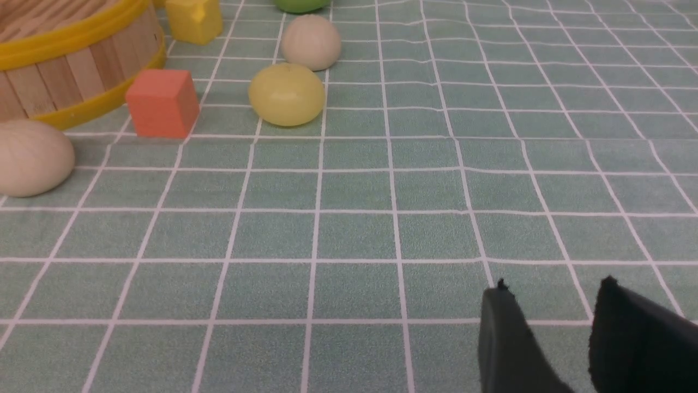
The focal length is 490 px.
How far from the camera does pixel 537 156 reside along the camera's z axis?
348 millimetres

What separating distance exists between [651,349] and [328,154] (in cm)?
27.0

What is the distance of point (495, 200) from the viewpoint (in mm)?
315

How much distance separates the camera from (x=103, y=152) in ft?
1.139

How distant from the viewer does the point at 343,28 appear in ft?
1.626

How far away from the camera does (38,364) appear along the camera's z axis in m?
0.231

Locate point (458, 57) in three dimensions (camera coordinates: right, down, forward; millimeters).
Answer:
(91, -136, 455)

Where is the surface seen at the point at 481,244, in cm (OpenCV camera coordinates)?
(7.1, 2.3, 28.8)

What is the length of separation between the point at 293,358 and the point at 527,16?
44.4 centimetres

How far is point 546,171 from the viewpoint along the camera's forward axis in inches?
13.27

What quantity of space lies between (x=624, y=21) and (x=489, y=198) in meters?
0.334

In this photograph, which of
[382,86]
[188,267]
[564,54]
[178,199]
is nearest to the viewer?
[188,267]

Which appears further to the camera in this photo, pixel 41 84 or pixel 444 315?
pixel 41 84

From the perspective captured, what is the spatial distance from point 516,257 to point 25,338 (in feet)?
0.843

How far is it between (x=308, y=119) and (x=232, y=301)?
6.33 inches

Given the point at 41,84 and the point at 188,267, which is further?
the point at 41,84

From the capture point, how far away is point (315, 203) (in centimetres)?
31.2

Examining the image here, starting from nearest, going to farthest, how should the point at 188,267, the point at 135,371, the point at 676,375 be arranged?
the point at 676,375, the point at 135,371, the point at 188,267

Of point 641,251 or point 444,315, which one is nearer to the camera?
point 444,315

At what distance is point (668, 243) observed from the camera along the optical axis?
29.0cm

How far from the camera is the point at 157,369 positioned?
0.230 m

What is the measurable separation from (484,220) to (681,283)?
10.9 centimetres

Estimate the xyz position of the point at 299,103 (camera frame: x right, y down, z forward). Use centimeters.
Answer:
(-4.3, -7.3, 35.4)
